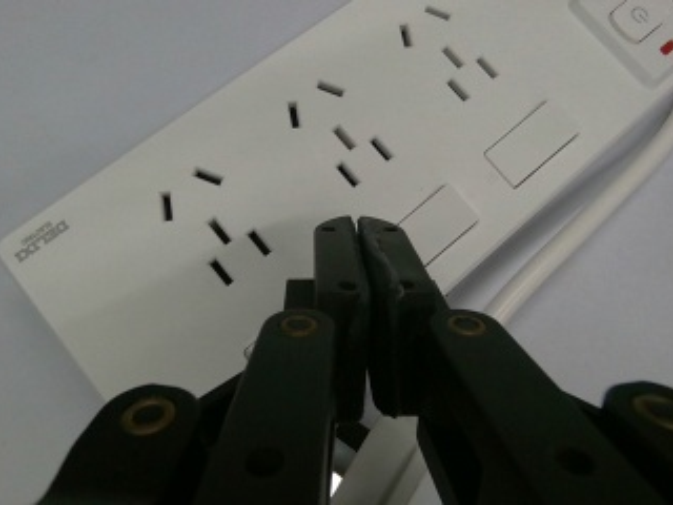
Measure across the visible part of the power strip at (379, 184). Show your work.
Real size ≈ 8.5 cm
Edge pixels: (287, 47), (449, 288)
Size in pixels = √((449 - 287)² + (288 - 47)²) = 290 px
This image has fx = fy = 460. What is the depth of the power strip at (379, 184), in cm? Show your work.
Depth = focal length · real size / size in pixels = 460 · 8.5 / 290 = 13.5 cm
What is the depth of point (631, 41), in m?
0.143
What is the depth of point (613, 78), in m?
0.143
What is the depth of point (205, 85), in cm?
15.8
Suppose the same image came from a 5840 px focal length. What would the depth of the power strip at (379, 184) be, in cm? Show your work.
Depth = focal length · real size / size in pixels = 5840 · 8.5 / 290 = 171.2 cm
